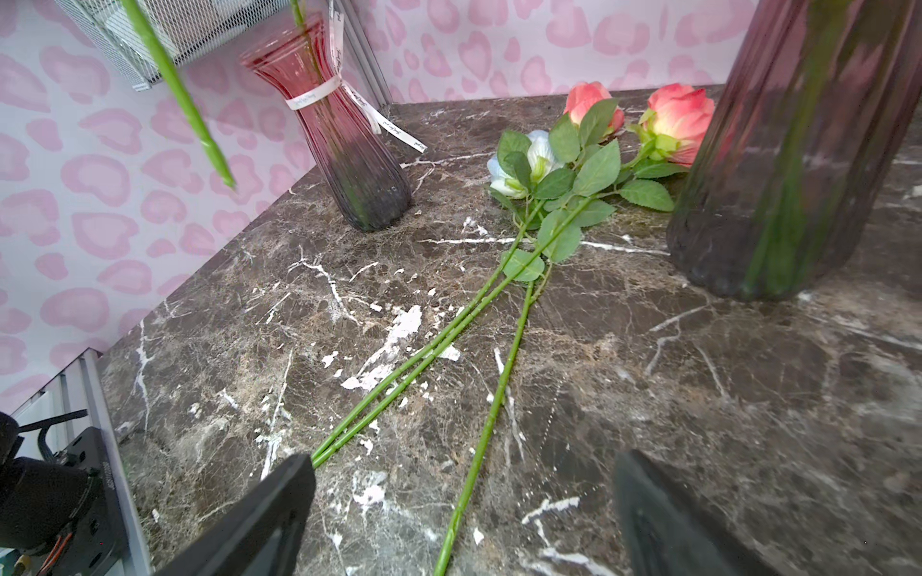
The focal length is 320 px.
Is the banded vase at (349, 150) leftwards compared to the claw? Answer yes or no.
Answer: Yes
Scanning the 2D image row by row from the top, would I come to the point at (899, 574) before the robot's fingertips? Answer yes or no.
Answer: No
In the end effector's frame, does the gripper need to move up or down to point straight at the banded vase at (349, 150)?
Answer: Up
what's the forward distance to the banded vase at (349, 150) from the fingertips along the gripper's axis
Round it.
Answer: 14 inches
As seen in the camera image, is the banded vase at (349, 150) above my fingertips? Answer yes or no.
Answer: Yes
